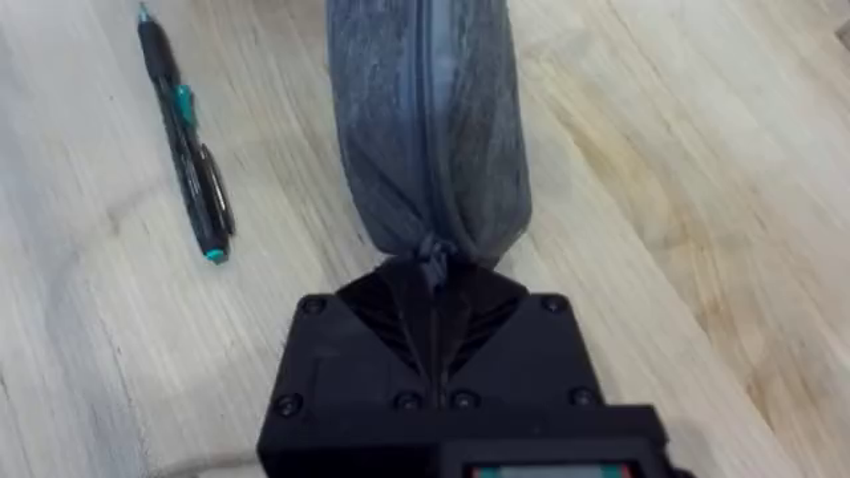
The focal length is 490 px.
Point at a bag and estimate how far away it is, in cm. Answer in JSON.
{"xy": [420, 52], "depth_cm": 14.9}
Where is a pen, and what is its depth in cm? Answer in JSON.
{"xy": [207, 207], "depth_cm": 21.8}
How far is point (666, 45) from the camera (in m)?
0.260
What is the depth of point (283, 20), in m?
0.258
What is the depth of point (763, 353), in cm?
21.5
